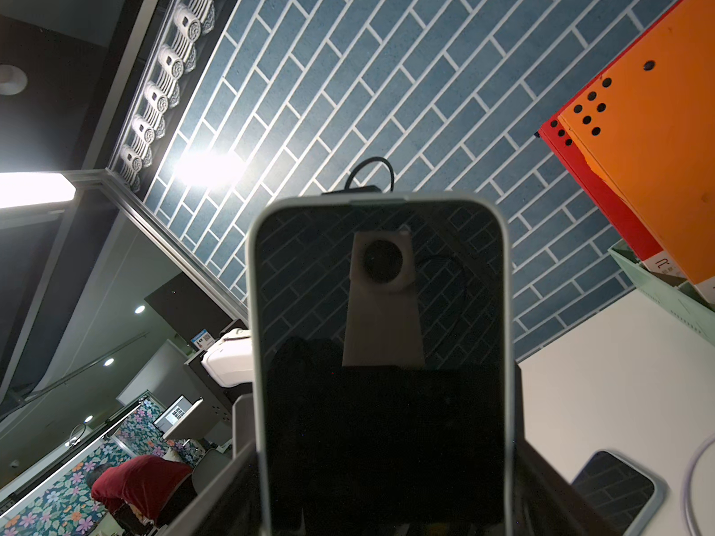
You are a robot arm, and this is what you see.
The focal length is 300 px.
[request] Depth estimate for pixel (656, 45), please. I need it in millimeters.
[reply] 266
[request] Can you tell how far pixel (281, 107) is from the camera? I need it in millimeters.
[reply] 593
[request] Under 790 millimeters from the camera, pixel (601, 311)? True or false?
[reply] True
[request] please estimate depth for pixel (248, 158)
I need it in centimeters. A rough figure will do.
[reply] 65
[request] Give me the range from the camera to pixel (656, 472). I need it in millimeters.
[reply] 283
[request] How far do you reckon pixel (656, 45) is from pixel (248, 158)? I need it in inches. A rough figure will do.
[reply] 25
